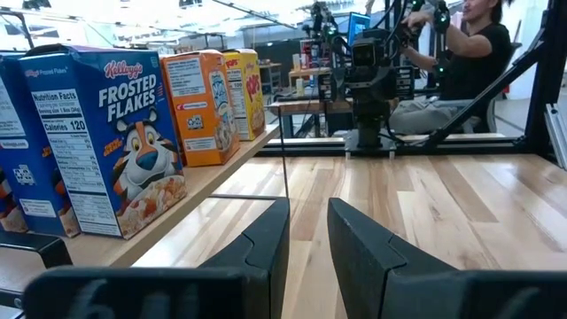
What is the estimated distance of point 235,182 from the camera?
67.2cm

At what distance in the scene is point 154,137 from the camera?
221 mm

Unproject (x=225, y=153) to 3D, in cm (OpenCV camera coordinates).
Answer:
(-7.0, -1.0, 33.8)

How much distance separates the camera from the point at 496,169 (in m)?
0.59

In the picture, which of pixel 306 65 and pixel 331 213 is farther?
pixel 306 65

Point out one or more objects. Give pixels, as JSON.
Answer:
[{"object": "seated person", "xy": [461, 53]}]

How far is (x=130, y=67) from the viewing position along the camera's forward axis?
0.20 m

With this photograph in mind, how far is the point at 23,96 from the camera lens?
17.9 cm

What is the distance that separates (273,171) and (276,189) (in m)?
0.11

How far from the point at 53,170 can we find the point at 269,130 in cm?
32.0

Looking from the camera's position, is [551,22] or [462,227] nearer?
[462,227]

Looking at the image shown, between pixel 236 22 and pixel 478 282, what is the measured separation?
522.3 cm

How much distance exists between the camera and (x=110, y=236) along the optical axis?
0.20 meters

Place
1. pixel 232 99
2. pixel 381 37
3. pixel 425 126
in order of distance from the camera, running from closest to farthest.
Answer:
pixel 232 99 → pixel 381 37 → pixel 425 126

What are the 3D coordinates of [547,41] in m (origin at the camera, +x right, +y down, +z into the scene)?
(0.527, -0.242, 0.570)

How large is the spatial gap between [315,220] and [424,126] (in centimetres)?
142.9

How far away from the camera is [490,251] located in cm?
36.3

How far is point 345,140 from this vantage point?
2.628 feet
